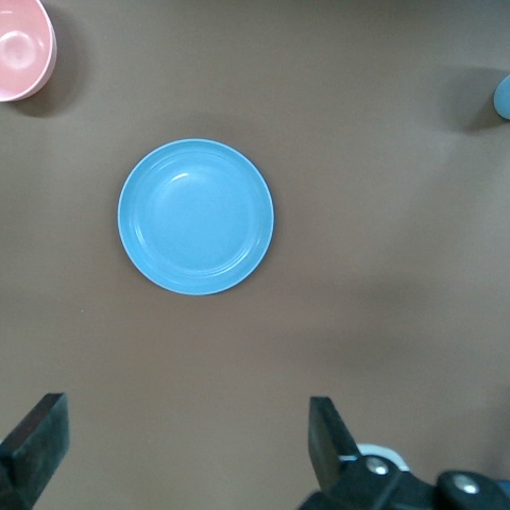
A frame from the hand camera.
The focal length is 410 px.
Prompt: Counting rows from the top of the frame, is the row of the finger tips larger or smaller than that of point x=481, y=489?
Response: smaller

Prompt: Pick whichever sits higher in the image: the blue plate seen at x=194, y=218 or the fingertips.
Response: the blue plate seen at x=194, y=218

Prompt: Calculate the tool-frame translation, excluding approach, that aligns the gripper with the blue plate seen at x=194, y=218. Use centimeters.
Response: 1.8 left, 6.6 up

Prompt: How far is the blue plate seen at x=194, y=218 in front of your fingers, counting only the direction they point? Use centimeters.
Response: 39.1

